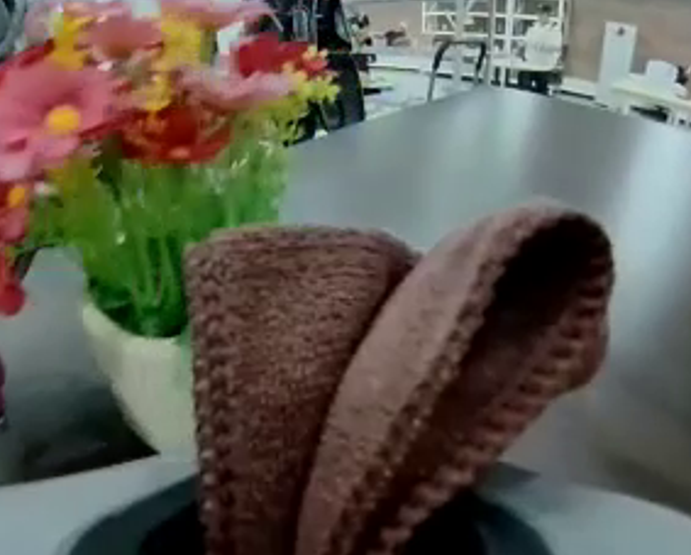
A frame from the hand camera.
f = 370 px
depth reading for the brown knitted cloth at (367, 353) = 7.1 cm.
closer: point (289, 279) or point (198, 191) = Point (289, 279).
lens-to-cream flower pot at (137, 370) distance = 12.5 cm.
point (553, 411) distance to camera = 17.7 cm.
